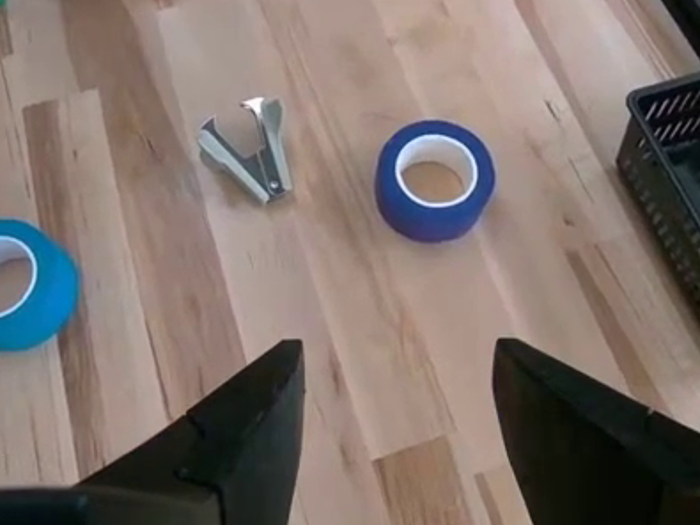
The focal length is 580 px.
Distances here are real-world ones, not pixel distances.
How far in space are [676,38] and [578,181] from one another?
13.1 cm

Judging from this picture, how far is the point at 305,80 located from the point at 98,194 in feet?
0.452

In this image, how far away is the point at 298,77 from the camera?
0.349 meters

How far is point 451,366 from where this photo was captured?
0.291m

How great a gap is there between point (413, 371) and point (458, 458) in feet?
0.153

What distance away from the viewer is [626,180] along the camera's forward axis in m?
0.325

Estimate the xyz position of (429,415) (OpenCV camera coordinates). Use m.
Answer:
(0.040, 0.076, 0.282)

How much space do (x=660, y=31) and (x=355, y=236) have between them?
24.6 centimetres

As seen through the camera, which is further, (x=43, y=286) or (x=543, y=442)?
(x=43, y=286)

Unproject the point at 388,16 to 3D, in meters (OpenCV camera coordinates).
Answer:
(0.025, -0.158, 0.366)

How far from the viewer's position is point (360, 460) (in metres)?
0.275

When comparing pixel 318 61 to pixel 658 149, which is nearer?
pixel 658 149

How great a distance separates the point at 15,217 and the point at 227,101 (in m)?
0.135

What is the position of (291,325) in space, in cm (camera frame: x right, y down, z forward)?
(-3.0, 3.2, 29.6)

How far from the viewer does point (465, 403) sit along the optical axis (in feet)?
0.934

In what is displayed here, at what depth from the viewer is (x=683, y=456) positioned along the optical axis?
0.204 ft

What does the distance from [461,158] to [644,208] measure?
4.39 inches

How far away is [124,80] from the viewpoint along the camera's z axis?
1.131 ft

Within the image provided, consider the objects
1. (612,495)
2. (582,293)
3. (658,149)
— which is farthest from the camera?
(582,293)

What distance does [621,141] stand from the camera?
337 mm

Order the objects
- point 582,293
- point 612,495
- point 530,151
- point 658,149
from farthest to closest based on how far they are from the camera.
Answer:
1. point 530,151
2. point 582,293
3. point 658,149
4. point 612,495

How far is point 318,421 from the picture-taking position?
28.0cm
